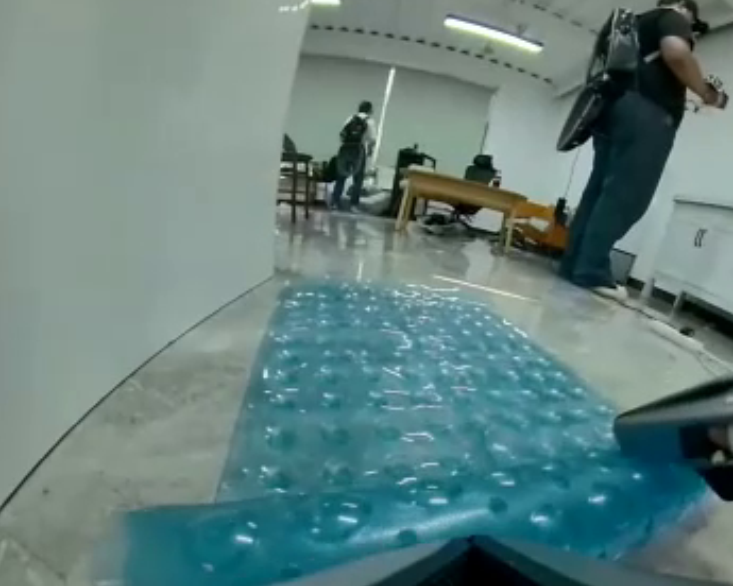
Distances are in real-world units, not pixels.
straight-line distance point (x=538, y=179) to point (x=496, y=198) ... 341.6 centimeters.
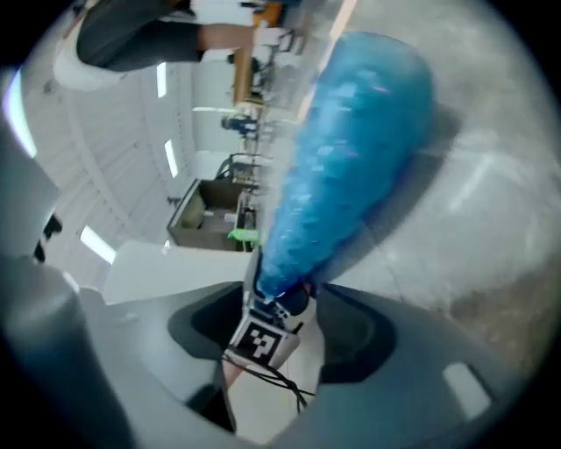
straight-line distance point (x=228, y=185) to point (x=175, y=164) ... 366.6 centimeters.
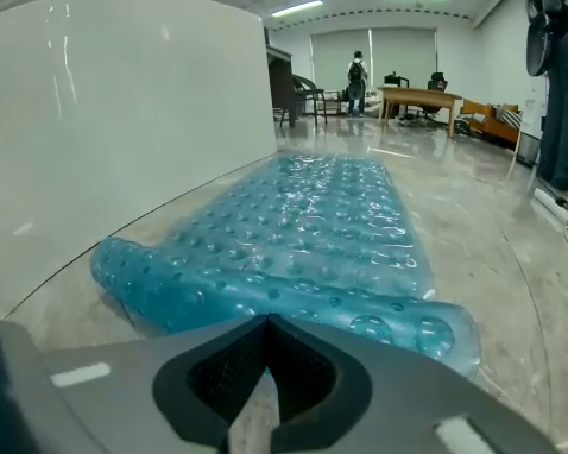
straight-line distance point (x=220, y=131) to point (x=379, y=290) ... 57.5 centimeters.
